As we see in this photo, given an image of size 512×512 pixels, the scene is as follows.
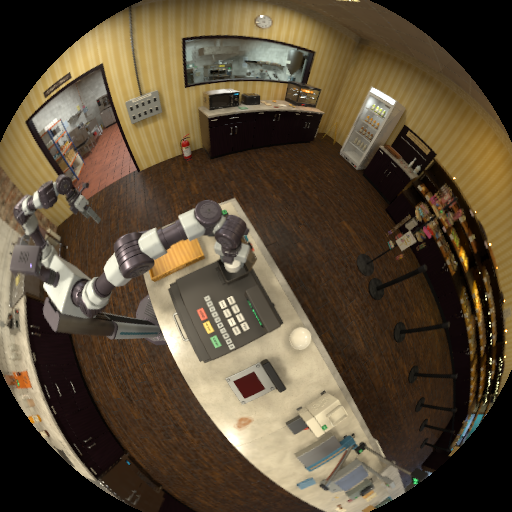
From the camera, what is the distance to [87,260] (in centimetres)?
164.5

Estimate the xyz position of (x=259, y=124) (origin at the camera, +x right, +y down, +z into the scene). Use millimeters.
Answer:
(60, -2247, 2275)

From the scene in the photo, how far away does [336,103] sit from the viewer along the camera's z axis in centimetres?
275.8

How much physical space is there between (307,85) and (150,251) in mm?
3817

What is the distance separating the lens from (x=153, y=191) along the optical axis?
2218 mm

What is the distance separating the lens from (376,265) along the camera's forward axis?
2.08m

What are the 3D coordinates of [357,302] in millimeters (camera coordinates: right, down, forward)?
(1298, 595, 1834)

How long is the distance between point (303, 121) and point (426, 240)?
10.699 ft

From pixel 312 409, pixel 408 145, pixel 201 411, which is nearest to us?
pixel 312 409

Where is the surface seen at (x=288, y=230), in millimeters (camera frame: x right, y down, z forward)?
(420, -329, 2137)

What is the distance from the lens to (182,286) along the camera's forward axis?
70.5cm

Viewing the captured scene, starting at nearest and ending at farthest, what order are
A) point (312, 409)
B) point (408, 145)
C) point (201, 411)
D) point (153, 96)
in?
point (312, 409), point (201, 411), point (153, 96), point (408, 145)

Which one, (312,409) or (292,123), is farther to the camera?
(292,123)

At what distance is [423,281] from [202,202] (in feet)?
12.55

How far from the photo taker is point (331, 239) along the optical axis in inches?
85.03

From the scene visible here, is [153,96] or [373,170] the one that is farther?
[373,170]

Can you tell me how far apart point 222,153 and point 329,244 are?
2299 millimetres

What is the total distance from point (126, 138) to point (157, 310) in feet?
9.48

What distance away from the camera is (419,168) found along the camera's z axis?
6.152 ft

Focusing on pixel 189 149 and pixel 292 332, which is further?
pixel 189 149

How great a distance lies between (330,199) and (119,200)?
3571 mm

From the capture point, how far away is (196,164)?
99.50 inches

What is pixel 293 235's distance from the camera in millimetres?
2114
